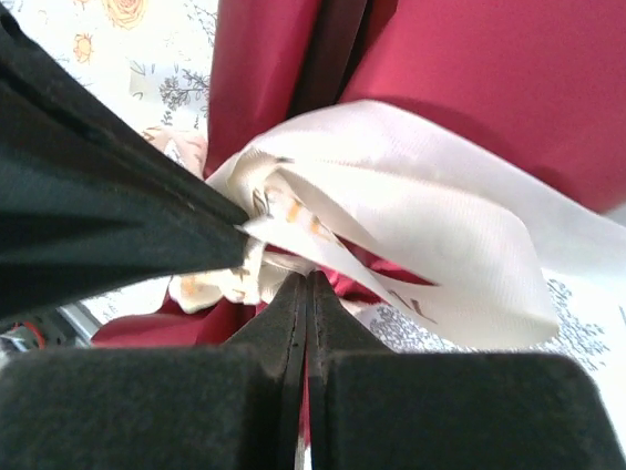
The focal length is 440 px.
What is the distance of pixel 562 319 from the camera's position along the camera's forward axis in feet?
0.535

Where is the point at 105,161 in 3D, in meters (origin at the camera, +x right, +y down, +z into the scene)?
(-0.050, -0.018, 0.103)

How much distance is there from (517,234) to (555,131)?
0.025m

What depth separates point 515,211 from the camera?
110 millimetres

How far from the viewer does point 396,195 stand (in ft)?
0.352

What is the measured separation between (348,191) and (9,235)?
8.4 centimetres

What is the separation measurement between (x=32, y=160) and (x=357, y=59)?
3.48 inches

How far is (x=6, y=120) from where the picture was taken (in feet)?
0.280

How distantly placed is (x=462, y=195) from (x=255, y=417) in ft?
0.262

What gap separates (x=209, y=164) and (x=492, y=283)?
100 millimetres

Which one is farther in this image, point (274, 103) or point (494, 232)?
point (274, 103)

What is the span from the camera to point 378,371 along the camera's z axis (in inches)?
1.33

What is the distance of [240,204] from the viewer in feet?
0.446

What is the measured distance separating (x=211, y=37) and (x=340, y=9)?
0.111m

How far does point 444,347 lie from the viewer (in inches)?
7.59

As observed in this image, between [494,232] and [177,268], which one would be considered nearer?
[494,232]

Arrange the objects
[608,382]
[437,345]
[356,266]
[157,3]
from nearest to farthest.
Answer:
[356,266], [608,382], [437,345], [157,3]

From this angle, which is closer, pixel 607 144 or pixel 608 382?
pixel 607 144

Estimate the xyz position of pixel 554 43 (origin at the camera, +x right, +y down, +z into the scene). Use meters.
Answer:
(0.050, -0.040, 0.088)

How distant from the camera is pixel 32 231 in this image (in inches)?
4.21

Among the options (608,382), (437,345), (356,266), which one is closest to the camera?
(356,266)

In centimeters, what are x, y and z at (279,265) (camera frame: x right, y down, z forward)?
(-1.1, 1.0, 13.9)

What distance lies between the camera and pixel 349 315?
0.101m
